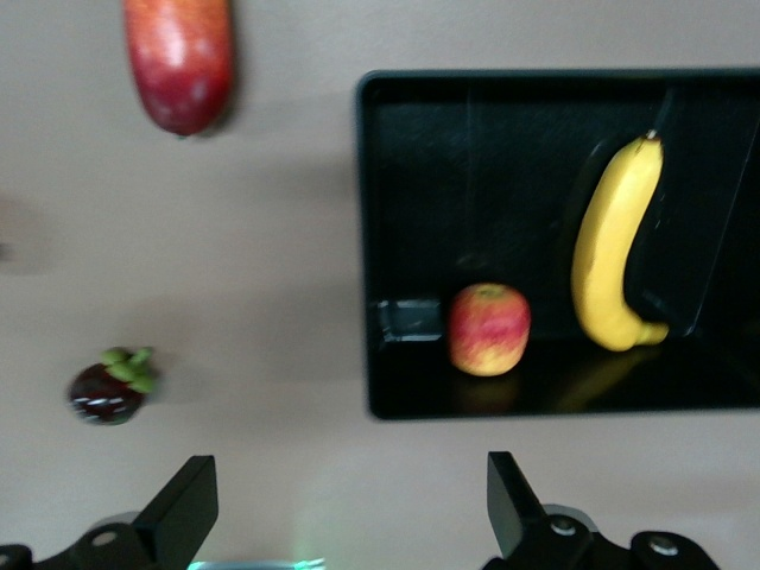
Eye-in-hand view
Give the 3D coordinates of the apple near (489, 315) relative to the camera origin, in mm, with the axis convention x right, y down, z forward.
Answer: 84, 20, 363
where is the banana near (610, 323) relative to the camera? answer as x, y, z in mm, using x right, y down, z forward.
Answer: 195, 29, 393
